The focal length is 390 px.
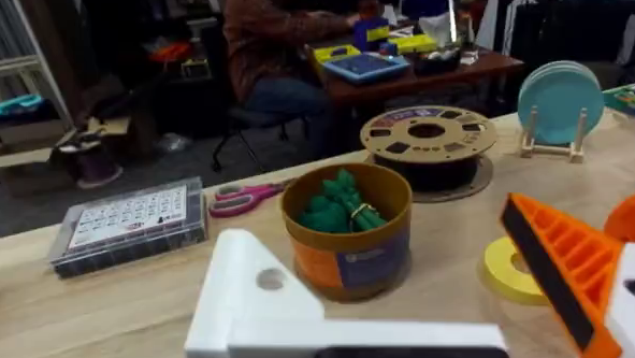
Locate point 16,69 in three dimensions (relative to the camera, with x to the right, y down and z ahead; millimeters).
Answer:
(-2372, -864, 3119)

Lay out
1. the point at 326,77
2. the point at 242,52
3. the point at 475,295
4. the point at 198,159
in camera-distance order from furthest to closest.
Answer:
the point at 198,159, the point at 242,52, the point at 326,77, the point at 475,295

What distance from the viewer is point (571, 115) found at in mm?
612

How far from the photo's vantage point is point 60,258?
49.2 cm

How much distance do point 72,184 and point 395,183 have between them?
2.977 meters

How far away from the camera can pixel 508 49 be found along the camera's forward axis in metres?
2.620

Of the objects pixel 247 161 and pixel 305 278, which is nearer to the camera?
pixel 305 278

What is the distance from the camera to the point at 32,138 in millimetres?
2841

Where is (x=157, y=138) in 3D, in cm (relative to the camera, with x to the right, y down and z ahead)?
(-129.2, -32.9, 317.7)

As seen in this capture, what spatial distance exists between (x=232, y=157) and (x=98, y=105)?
45.57 inches

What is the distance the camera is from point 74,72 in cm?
309.5

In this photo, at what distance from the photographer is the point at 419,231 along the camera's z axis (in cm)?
50.0

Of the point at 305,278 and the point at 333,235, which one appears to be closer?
the point at 333,235

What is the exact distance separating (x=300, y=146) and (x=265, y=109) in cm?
78.1

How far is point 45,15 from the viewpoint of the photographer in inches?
108.97

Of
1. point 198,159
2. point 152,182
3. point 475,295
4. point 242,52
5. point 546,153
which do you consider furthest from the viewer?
point 198,159

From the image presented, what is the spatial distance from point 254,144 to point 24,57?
2.061m

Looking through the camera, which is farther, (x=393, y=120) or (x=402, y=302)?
(x=393, y=120)

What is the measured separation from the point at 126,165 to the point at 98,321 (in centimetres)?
281.2

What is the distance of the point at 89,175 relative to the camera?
2.722 metres

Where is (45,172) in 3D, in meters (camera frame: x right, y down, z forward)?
(-1.882, -0.044, 2.728)

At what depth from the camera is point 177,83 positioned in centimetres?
299.5

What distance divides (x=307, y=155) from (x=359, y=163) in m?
2.260
